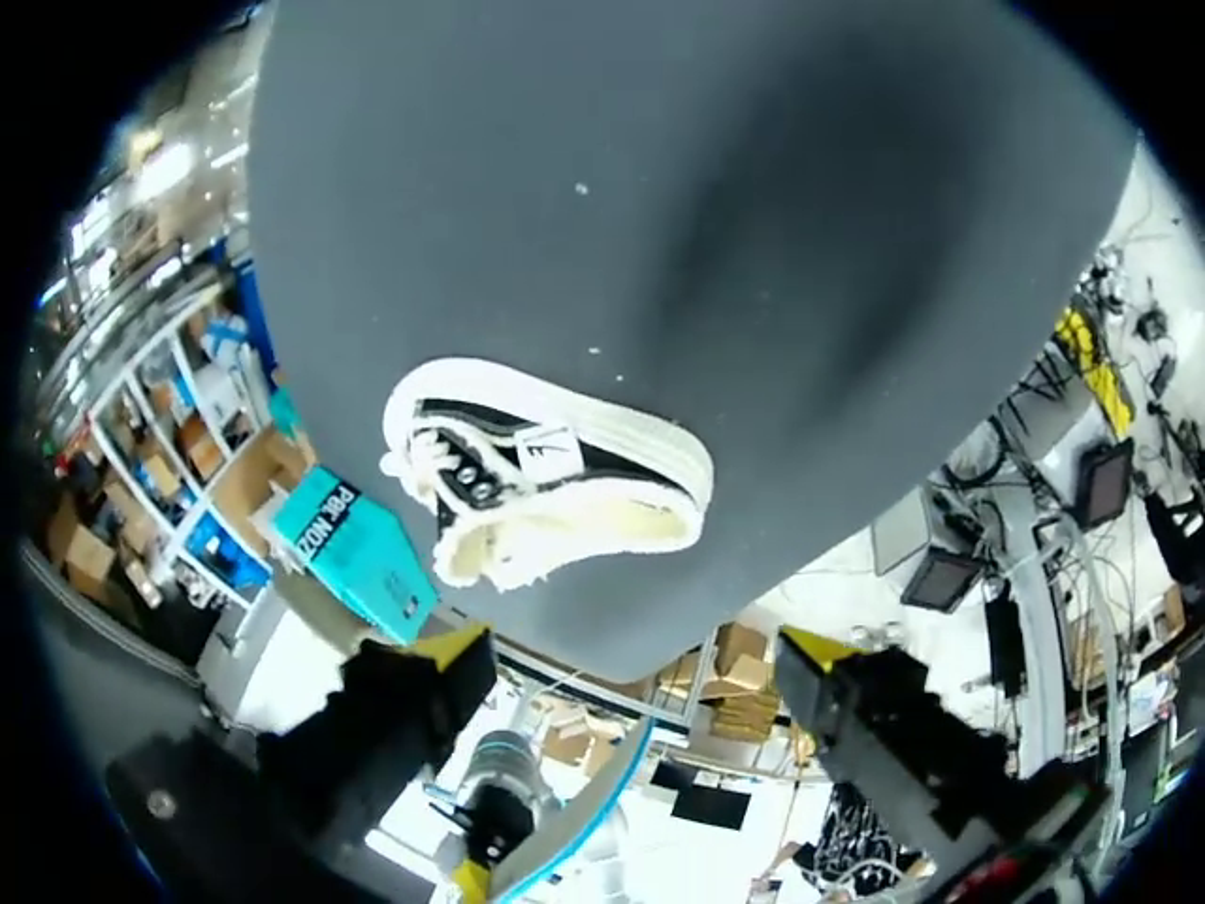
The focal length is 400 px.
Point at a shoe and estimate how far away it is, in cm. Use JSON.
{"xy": [548, 494], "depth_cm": 20.6}
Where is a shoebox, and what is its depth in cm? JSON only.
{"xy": [360, 554], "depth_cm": 48.9}
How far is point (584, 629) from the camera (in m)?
0.57
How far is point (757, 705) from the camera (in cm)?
257.9
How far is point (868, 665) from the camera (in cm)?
6.6
